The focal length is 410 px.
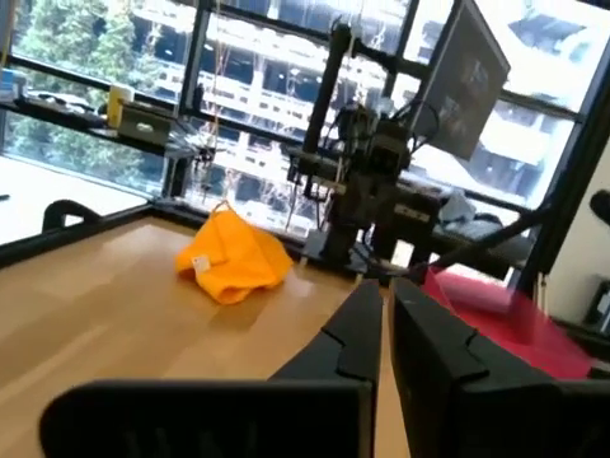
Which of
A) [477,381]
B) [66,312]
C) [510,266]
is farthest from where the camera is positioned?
[510,266]

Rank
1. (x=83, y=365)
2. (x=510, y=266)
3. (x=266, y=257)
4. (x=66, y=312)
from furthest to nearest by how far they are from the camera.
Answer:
1. (x=510, y=266)
2. (x=266, y=257)
3. (x=66, y=312)
4. (x=83, y=365)

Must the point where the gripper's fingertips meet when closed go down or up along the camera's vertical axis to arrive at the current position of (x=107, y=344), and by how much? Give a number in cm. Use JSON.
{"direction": "down", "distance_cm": 9.2}

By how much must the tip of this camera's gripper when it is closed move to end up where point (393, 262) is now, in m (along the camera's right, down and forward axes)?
(0.166, 0.050, 0.740)

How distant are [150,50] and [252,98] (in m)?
0.778

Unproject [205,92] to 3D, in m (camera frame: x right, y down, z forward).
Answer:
(-0.709, -0.982, 3.034)

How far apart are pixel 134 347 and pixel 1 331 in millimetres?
113

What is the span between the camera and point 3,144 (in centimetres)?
334.8

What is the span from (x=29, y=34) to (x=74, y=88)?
0.442 m

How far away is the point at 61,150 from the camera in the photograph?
3292 mm

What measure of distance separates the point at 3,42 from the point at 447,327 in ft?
11.231

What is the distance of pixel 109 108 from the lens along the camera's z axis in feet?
6.785

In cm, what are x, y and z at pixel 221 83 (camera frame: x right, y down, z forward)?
(-58.9, -104.2, 301.4)

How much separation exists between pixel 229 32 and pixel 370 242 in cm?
261.1

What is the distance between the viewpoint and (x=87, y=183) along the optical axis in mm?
3370

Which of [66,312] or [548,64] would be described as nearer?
[66,312]

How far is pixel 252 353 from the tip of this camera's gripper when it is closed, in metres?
0.379

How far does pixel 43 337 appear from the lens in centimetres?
40.4

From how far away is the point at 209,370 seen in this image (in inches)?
16.21

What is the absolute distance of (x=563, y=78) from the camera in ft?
8.358

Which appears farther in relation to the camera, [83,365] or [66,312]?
[66,312]

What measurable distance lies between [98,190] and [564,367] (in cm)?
344.0

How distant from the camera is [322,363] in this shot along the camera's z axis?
0.207 feet

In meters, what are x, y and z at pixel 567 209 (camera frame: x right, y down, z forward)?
(0.477, -0.036, 0.705)

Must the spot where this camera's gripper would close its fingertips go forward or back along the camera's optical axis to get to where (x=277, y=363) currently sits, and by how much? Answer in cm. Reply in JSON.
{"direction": "forward", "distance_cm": 34.4}

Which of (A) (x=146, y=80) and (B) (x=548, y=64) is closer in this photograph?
(B) (x=548, y=64)

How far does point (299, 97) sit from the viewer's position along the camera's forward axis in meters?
2.946
